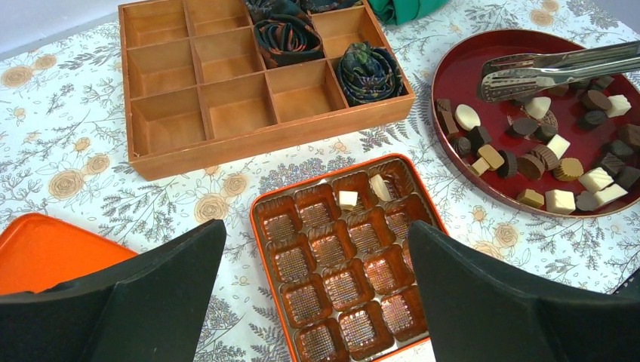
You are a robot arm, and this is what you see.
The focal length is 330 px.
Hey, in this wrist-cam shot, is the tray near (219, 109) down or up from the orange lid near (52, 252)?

up

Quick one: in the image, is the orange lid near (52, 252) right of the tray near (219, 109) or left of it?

left

